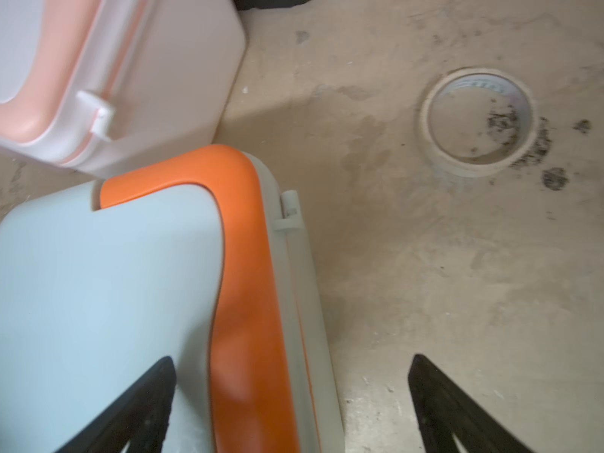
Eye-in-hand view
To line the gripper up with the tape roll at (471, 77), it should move seventeen centimetres to the right and ten centimetres up.
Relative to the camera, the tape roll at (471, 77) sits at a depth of twenty-four centimetres.
